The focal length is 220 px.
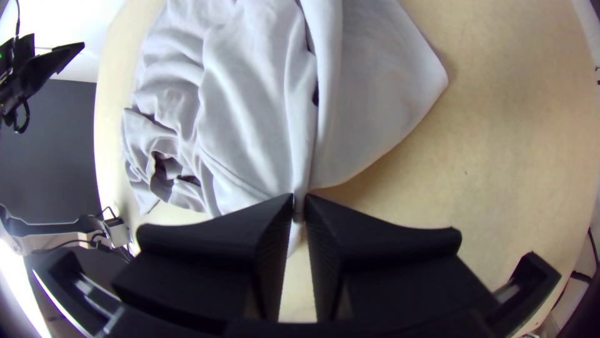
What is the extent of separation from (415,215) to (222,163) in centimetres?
16.3

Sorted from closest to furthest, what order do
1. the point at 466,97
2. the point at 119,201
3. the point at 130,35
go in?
1. the point at 466,97
2. the point at 130,35
3. the point at 119,201

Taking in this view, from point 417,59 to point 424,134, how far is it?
6.1 centimetres

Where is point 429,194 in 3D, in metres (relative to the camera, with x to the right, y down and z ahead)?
(0.110, 0.044, 0.155)

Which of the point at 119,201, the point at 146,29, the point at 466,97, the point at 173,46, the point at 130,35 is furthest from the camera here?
the point at 119,201

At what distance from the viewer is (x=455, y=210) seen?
145 mm

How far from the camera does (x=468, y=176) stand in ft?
0.46

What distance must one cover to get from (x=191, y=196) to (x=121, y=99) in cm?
34.3

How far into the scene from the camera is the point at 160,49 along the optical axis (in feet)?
0.84

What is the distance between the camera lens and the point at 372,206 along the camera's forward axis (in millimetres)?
174

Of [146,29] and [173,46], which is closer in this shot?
[173,46]

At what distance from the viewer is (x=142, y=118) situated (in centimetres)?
23.5

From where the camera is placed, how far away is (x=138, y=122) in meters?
0.24

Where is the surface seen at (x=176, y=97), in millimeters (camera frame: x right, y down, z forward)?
(-135, -50, 206)

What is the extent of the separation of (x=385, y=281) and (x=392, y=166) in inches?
5.75

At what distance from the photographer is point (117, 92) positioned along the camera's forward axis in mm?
367

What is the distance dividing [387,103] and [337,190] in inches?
3.41

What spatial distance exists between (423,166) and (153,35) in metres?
0.41

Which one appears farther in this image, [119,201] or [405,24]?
[119,201]

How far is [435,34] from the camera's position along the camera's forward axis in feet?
0.47

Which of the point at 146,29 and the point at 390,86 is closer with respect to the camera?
the point at 390,86

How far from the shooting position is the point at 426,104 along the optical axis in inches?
5.66

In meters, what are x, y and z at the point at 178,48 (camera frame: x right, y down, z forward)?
(-0.163, -0.127, 0.237)
